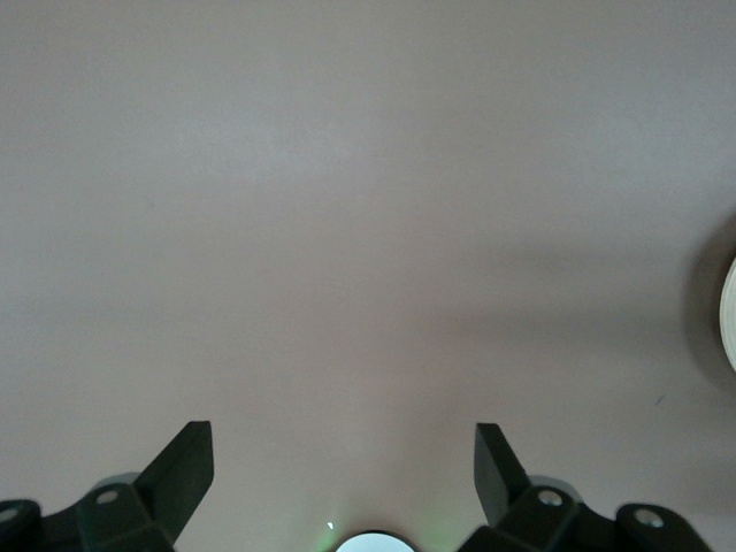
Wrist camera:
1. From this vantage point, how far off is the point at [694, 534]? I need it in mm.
Maybe 93 mm.
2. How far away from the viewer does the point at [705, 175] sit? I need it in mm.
The point at [705, 175] sits about 551 mm away.
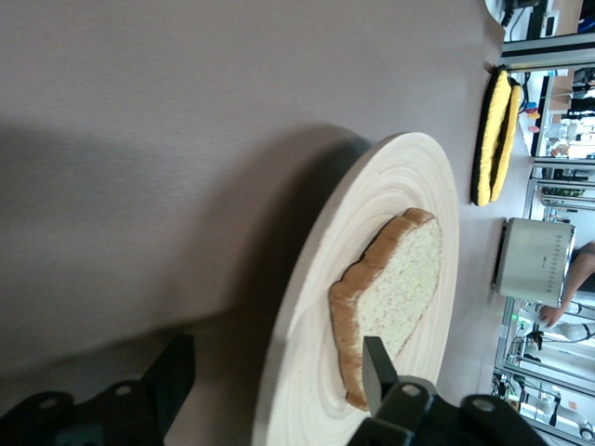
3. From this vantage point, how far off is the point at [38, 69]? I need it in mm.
Maybe 103 mm.
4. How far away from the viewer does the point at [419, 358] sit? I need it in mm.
The point at [419, 358] sits about 361 mm away.
